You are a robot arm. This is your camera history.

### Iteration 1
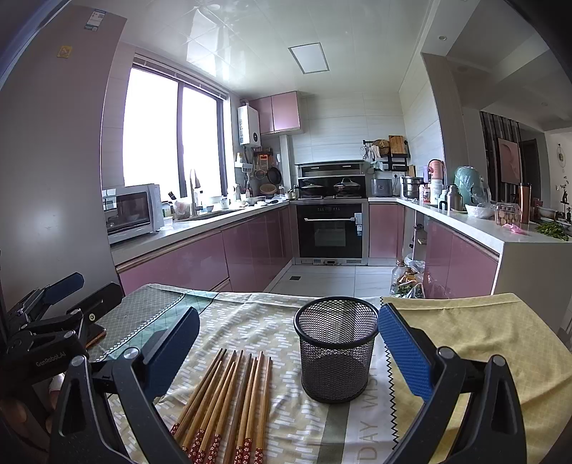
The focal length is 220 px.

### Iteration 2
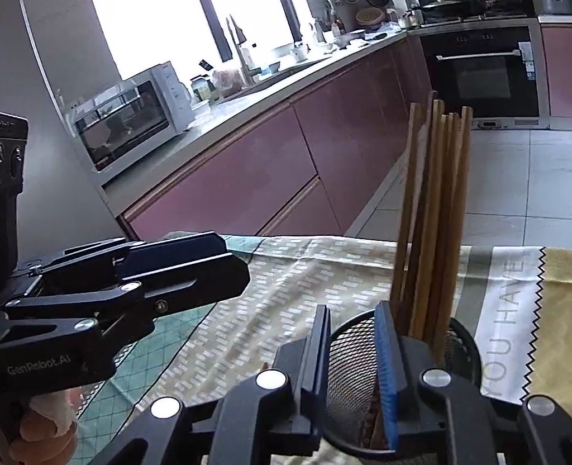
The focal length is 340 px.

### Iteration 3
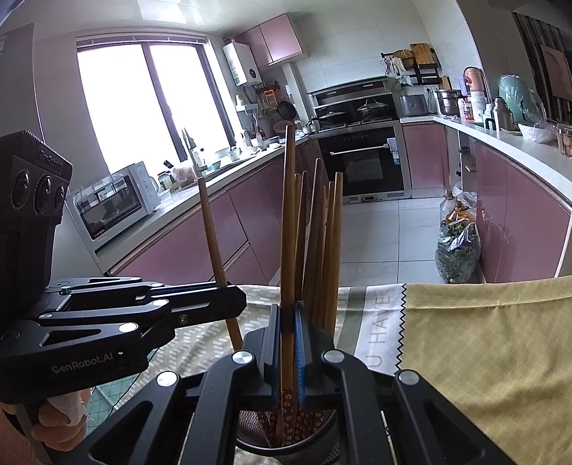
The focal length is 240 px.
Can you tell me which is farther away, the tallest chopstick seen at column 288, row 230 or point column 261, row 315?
Looking at the tallest chopstick seen at column 288, row 230 and point column 261, row 315, the one further back is point column 261, row 315.

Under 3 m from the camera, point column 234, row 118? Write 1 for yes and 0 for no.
1

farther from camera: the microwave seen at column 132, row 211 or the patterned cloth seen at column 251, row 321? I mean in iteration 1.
Between the microwave seen at column 132, row 211 and the patterned cloth seen at column 251, row 321, the more distant from the lens is the microwave.

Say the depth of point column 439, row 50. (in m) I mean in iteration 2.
Relative to the camera, point column 439, row 50 sits at a depth of 1.88 m.

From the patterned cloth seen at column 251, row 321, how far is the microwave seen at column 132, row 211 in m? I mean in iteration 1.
Between the patterned cloth seen at column 251, row 321 and the microwave seen at column 132, row 211, the distance is 0.88 m.

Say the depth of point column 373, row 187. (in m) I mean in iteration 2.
The depth of point column 373, row 187 is 1.71 m.

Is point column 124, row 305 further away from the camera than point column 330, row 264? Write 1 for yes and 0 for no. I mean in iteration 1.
0

